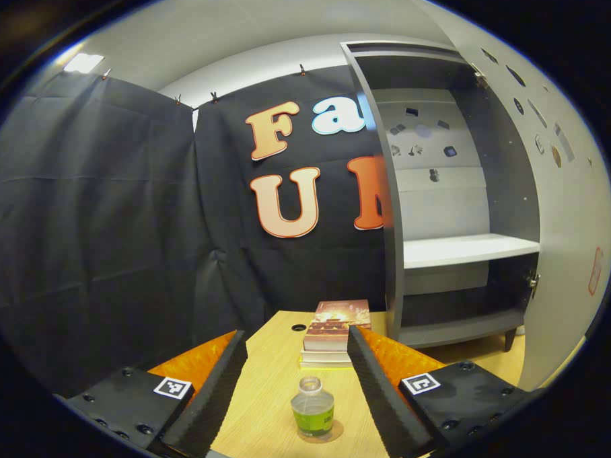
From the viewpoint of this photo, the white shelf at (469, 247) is 369 mm away.
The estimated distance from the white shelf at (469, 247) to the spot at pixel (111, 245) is 1018 mm.
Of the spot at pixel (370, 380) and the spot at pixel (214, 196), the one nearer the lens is the spot at pixel (370, 380).
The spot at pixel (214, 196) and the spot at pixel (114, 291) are 667 mm apart.
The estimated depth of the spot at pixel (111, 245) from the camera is 500 mm.
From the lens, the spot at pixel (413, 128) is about 590 mm away.
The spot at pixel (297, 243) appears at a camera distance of 880 mm.
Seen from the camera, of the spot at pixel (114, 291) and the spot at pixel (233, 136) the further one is the spot at pixel (233, 136).
